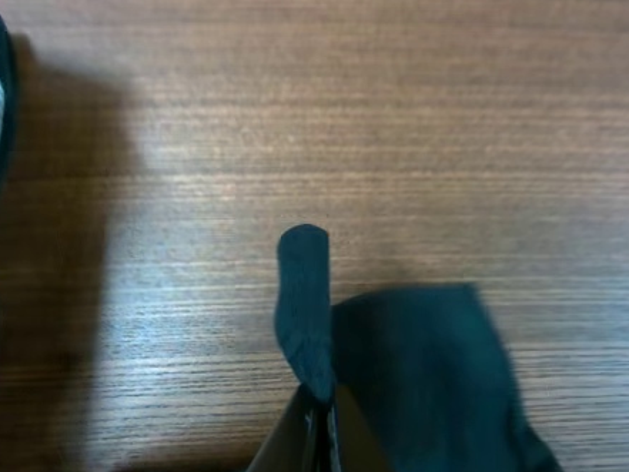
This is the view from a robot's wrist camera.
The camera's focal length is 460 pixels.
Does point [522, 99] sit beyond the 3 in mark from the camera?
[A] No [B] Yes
[B]
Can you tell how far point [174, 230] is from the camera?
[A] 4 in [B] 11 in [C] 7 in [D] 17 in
[C]
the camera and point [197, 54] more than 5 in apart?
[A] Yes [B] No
[A]
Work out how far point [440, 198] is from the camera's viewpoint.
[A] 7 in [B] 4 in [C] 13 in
[A]
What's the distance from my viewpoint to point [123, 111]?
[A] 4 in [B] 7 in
[B]
